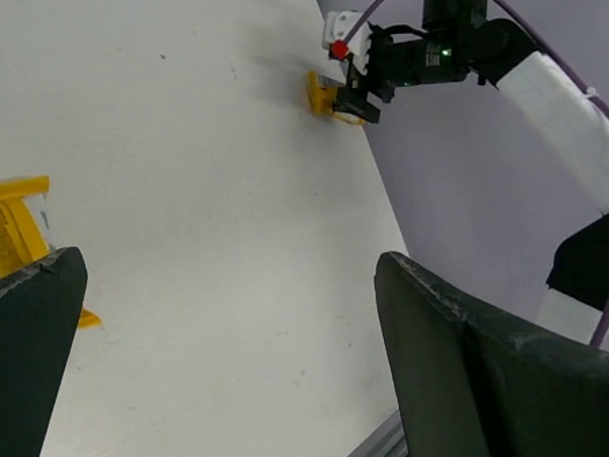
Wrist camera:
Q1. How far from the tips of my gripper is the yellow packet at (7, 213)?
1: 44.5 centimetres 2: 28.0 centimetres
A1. 2: 28.0 centimetres

